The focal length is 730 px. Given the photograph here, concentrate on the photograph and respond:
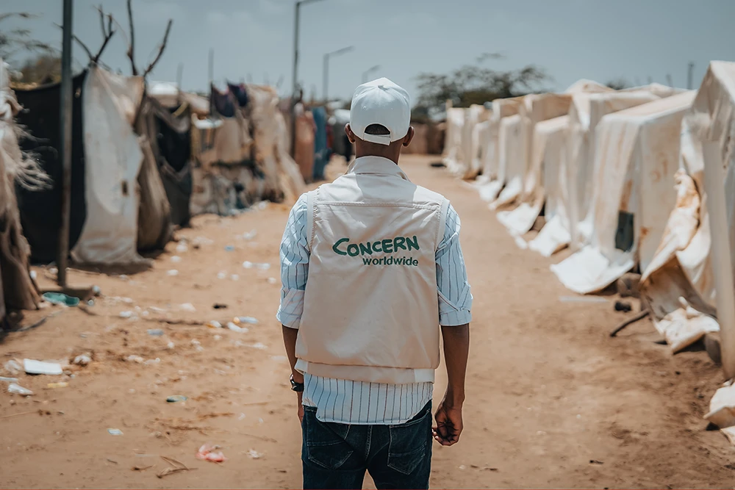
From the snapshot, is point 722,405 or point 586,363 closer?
point 722,405

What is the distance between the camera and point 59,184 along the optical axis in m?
7.78

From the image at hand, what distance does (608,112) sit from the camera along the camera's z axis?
8797 millimetres

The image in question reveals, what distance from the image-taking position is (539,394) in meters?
5.01

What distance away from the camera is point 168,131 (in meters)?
10.7

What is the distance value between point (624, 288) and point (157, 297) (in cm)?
462

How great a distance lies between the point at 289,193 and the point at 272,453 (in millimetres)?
12401

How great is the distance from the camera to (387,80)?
202 centimetres

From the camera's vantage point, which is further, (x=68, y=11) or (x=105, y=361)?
(x=68, y=11)

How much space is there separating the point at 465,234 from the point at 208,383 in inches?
317

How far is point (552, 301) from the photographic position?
760 centimetres

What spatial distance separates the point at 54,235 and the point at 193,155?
433 centimetres

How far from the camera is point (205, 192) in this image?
13453mm

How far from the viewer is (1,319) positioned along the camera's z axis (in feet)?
17.2

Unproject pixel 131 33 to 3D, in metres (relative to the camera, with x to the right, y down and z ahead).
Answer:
(-2.66, -2.39, 8.21)

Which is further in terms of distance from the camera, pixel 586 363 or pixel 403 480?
pixel 586 363

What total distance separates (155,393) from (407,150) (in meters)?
38.4

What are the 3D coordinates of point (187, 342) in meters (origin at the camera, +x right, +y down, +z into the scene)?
(-1.39, 0.76, 5.65)

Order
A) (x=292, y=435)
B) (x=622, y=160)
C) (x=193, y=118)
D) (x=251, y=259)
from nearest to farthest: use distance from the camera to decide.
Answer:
(x=292, y=435), (x=622, y=160), (x=251, y=259), (x=193, y=118)

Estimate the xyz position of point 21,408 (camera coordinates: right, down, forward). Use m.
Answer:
(-1.97, 0.93, 4.14)

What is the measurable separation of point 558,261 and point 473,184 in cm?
1240

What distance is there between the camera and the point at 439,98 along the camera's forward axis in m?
52.4

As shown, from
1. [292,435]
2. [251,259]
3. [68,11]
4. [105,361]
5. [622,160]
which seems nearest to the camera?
[292,435]
